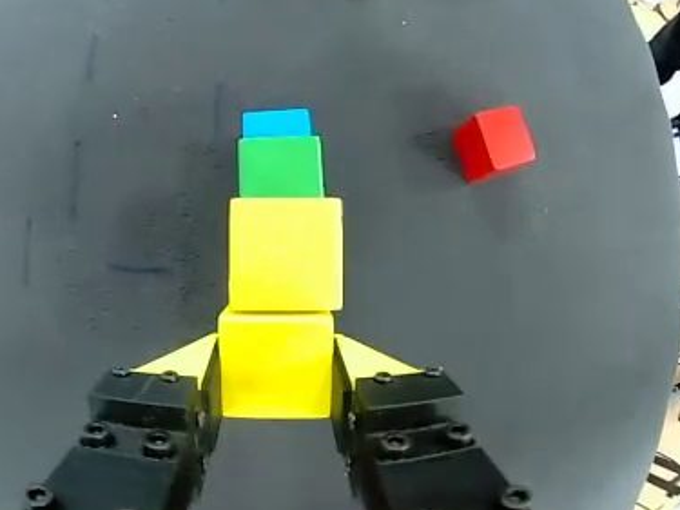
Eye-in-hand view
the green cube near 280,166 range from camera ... 5.2 inches
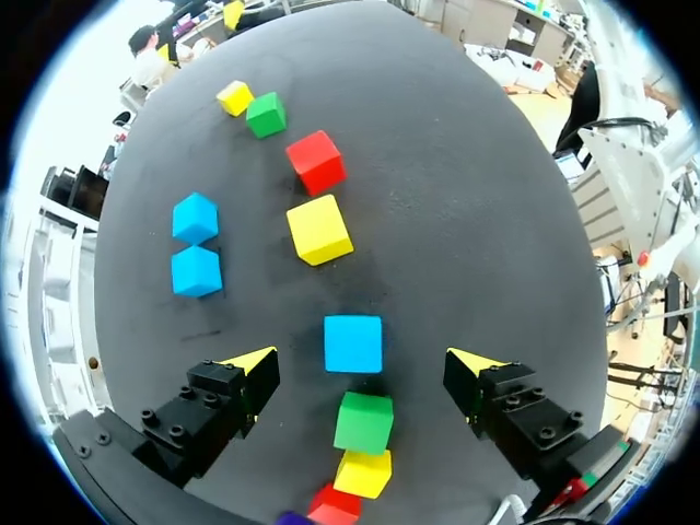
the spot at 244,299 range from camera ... 6.2 inches
